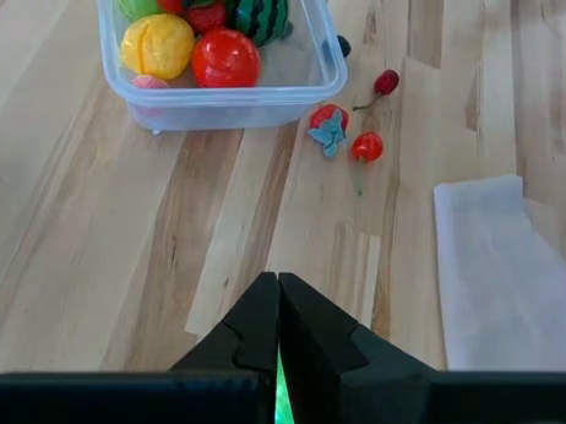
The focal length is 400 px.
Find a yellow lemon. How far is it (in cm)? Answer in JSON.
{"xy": [156, 47], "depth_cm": 30.6}
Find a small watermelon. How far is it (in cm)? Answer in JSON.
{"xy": [262, 25], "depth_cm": 33.4}
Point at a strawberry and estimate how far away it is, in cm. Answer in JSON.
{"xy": [208, 22], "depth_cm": 32.6}
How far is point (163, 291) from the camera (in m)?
0.267
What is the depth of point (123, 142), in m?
0.298
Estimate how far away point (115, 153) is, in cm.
29.4
